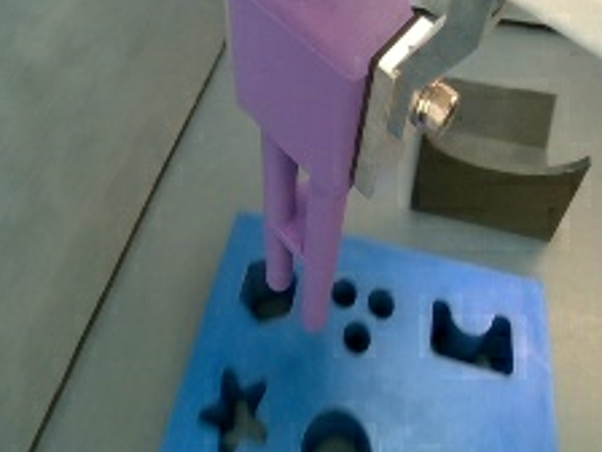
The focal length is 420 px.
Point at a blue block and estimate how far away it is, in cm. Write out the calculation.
Location: (436, 369)
Edge pixels: (189, 372), (549, 372)
Apparent size = 549 - 189 = 360 px
Physical size ≈ 23.1 cm
Distance from the camera = focal length * physical size / apparent size = 420 * 23.1 / 360 = 26.9 cm
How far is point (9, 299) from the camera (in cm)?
31.0
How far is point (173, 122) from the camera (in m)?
0.460
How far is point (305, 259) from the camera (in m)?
0.188
